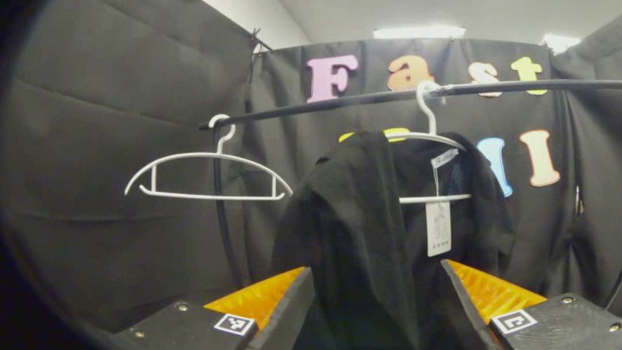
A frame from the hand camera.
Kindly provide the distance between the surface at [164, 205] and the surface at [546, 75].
About 1.869 metres
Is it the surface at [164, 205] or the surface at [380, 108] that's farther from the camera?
The surface at [380, 108]
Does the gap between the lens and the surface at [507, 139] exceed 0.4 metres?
Yes
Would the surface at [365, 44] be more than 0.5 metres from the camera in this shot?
Yes
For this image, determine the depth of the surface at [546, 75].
About 0.725 metres
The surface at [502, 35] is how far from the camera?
About 1.854 metres
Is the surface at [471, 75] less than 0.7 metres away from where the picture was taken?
No
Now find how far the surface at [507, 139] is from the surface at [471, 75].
About 0.434 metres
